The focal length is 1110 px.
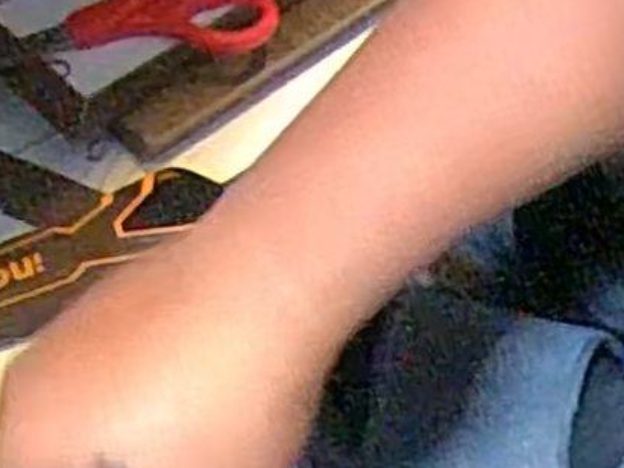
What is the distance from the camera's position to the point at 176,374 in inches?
11.03

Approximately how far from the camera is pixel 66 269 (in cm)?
42.5

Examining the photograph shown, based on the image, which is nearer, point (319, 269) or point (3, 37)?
point (319, 269)

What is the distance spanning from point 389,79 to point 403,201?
3.3 cm

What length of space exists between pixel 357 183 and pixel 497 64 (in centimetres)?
4.6

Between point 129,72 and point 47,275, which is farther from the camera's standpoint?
point 129,72

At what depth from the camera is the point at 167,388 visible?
0.918 feet

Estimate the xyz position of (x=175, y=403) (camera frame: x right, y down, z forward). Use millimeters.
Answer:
(-34, 42, 280)

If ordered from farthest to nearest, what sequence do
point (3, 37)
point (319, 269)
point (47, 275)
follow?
point (3, 37) → point (47, 275) → point (319, 269)

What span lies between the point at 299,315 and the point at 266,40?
0.223 metres

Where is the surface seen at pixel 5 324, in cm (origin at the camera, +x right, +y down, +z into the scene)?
(-11.6, 3.4, 42.1)

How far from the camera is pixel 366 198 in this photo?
0.281 metres

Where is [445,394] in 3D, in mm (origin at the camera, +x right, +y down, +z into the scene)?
(59, 71, 490)

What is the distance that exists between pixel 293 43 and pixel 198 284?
224 millimetres

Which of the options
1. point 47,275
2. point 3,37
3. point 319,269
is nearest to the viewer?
point 319,269

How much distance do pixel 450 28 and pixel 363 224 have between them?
55 mm

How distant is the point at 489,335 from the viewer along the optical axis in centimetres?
49.3

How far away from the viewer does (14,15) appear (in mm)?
487

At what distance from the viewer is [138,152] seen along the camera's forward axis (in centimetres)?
48.9

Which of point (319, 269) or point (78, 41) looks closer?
point (319, 269)

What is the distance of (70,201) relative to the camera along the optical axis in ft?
1.623

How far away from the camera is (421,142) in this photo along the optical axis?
0.913ft
